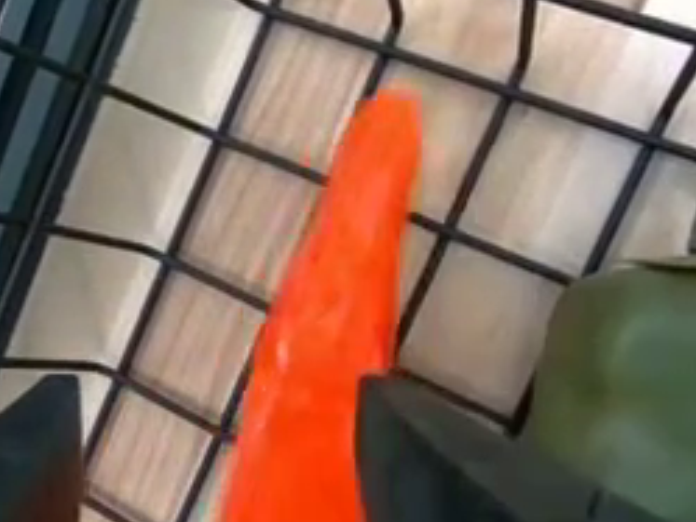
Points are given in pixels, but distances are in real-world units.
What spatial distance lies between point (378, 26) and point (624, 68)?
45 mm

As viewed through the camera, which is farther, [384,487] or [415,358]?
[415,358]

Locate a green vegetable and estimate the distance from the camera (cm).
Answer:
[691,400], 14.0 cm

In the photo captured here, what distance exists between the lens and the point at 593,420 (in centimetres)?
14.6

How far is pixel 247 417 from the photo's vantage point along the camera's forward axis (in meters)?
0.155

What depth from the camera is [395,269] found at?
160 mm

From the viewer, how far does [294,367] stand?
6.03 inches

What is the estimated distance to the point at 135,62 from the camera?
19.4 centimetres

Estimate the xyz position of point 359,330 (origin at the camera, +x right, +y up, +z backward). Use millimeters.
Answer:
(1, -12, -154)

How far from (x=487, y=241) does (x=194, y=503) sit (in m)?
0.080

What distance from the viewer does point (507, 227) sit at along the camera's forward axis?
18.0 centimetres

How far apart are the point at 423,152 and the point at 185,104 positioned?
0.051 meters

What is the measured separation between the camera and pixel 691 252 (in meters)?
0.154

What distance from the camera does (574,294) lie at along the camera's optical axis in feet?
0.504

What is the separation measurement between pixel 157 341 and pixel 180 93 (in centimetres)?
5.4

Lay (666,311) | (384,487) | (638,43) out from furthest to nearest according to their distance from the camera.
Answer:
(638,43) > (666,311) > (384,487)

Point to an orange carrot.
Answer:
(314, 414)

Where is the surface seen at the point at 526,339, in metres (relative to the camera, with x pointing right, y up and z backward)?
(0.032, -0.015, -0.180)

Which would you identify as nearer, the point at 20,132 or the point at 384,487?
the point at 384,487
